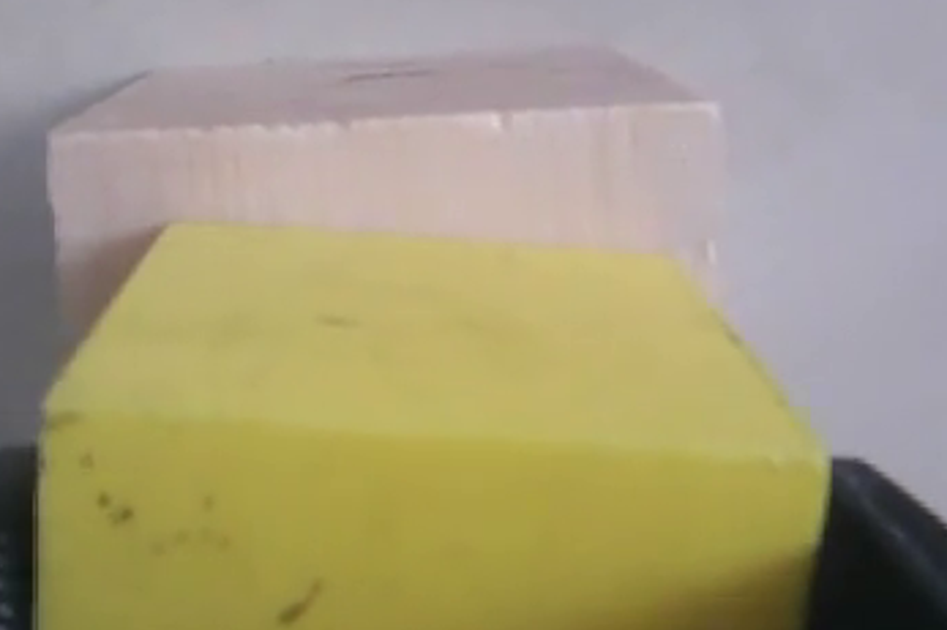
Input: Work out how much the end effector should move sideways and vertically to point at the big pale wood cube at (552, 145).
Output: 1.2 cm to the right; 2.2 cm up
Input: How far up or down in the gripper frame must the TCP shift to be aligned with the yellow cube at (429, 533)?
Output: 1.2 cm up
Input: Is the yellow cube at (429, 533) left or right of the gripper, and by how much?
Output: 0.2 cm to the left
Input: How far forward, along the gripper's axis, is the big pale wood cube at (552, 145) from the tips of the jaws?
Output: 4.9 cm
